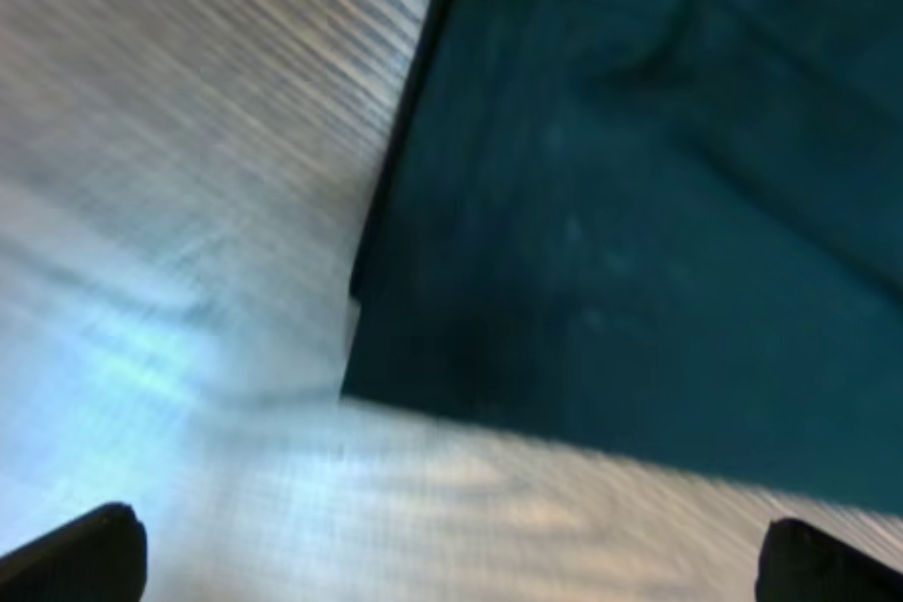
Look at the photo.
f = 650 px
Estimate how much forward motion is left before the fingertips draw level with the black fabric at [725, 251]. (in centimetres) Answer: approx. 8.3cm
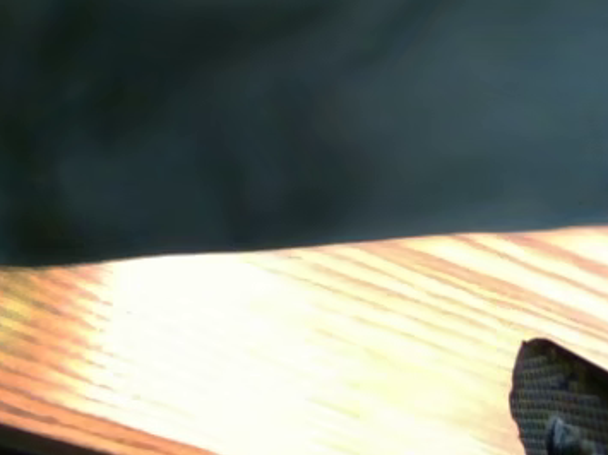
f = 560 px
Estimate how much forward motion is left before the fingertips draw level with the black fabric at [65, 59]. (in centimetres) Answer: approx. 4.2cm
